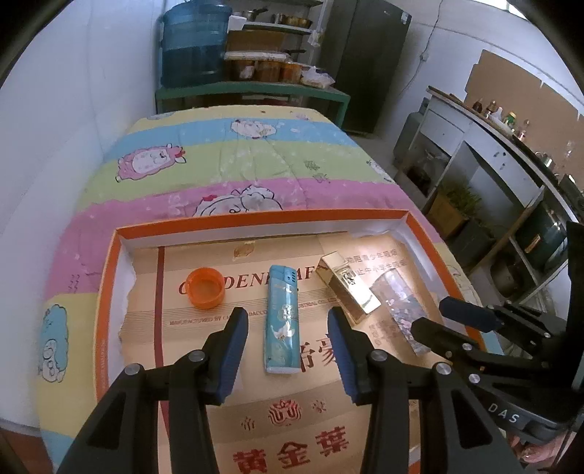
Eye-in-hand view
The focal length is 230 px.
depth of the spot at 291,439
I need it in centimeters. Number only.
10.8
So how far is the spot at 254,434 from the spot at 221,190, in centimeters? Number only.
23.6
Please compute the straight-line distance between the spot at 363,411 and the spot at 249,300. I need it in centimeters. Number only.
12.0
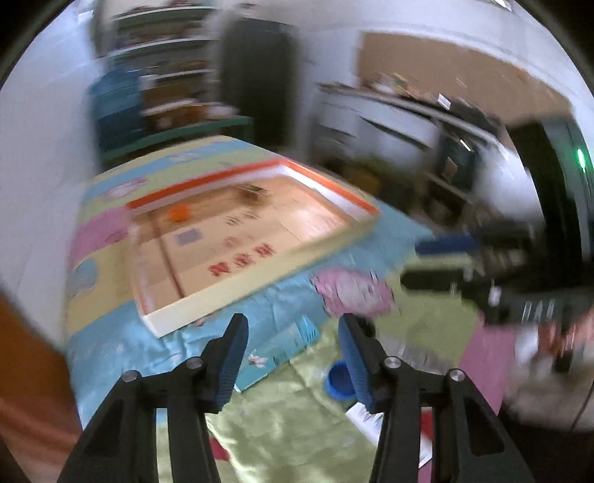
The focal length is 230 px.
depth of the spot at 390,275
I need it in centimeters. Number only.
24.1
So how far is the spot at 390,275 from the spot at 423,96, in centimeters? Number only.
170.0
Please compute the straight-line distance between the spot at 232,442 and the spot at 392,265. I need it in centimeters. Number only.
24.1
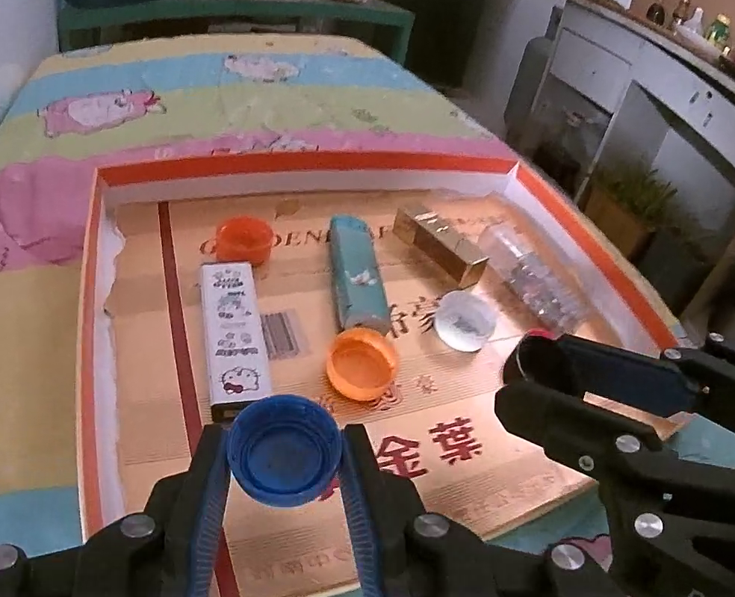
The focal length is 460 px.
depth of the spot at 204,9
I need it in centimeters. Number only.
77.3
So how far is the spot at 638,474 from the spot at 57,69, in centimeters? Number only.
64.2
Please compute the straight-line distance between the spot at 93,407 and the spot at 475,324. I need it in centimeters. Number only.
17.0
